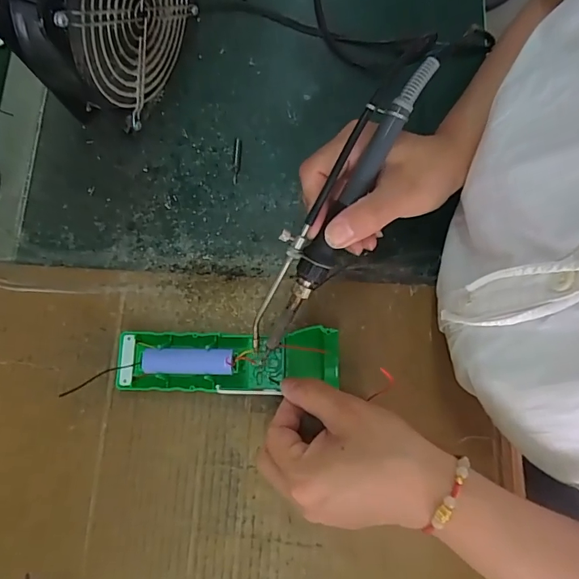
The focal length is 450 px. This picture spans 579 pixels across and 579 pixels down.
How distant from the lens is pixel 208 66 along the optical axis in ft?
1.245

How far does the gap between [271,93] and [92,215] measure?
18.3cm

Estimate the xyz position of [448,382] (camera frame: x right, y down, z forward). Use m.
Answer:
(0.115, 0.066, 0.336)

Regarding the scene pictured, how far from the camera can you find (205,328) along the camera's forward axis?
345mm

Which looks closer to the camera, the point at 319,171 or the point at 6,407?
the point at 319,171

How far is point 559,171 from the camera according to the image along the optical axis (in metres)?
0.219

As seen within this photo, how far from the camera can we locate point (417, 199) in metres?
0.269

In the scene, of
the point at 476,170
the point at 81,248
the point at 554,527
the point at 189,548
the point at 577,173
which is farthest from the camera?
the point at 81,248

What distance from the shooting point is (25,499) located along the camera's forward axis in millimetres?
323

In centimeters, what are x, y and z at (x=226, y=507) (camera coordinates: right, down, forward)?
(-4.5, 15.2, 32.5)

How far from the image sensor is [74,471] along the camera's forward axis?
12.91 inches

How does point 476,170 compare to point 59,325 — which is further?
point 59,325

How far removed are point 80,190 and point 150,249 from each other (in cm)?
7.8

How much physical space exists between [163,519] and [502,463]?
239mm

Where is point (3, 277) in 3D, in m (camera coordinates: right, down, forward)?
(-0.223, -0.011, 0.342)

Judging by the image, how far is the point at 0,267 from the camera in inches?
13.50

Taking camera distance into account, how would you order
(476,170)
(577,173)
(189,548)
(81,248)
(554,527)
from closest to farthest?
(577,173) < (554,527) < (476,170) < (189,548) < (81,248)

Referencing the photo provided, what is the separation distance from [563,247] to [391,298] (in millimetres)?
141

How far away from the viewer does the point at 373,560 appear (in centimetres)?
31.7

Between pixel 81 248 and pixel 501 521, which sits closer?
pixel 501 521

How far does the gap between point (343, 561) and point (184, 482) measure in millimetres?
121

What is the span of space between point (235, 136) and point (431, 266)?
193mm

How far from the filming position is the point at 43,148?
0.358 m
